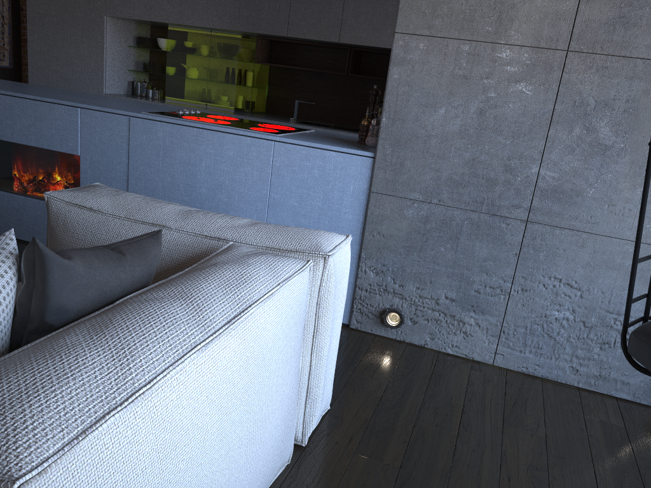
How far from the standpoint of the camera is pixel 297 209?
105 inches

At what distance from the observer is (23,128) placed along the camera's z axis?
3.07 metres

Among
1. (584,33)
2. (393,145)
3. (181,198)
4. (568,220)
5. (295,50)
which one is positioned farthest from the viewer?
(295,50)

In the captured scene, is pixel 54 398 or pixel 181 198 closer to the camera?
pixel 54 398

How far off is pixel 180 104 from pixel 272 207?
322 cm

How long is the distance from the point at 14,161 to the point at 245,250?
7.45ft

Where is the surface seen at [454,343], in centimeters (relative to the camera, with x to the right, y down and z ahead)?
(58, 43, 255)

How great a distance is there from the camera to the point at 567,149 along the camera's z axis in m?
2.21

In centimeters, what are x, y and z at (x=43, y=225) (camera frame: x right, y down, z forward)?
(-159, -13, 318)

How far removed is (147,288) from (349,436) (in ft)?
3.12

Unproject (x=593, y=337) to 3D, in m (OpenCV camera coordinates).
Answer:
(1.12, 0.38, 2.35)

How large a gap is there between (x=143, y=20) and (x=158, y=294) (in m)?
4.88

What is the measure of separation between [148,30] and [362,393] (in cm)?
517

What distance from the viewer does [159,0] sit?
16.8 ft

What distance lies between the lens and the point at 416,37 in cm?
229

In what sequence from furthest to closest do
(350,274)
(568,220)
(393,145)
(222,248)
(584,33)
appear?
(350,274), (393,145), (568,220), (584,33), (222,248)

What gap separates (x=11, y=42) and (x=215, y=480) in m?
6.86

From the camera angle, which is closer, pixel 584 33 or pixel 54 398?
pixel 54 398

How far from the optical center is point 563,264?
2315mm

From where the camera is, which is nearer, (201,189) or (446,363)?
(446,363)

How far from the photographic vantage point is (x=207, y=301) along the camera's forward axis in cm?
118

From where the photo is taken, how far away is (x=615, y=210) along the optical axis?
7.24 feet

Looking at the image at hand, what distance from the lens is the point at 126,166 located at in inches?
115
